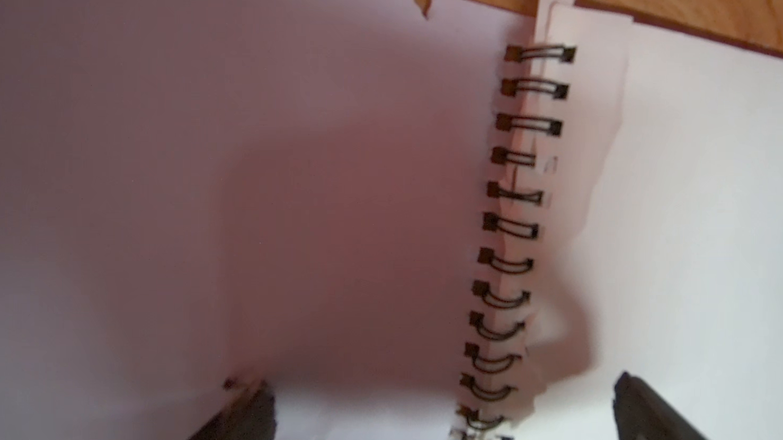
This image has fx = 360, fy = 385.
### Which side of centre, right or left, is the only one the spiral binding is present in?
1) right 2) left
1

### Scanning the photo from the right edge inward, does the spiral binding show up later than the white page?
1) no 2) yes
1

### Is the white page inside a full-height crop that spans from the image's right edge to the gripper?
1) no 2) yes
1

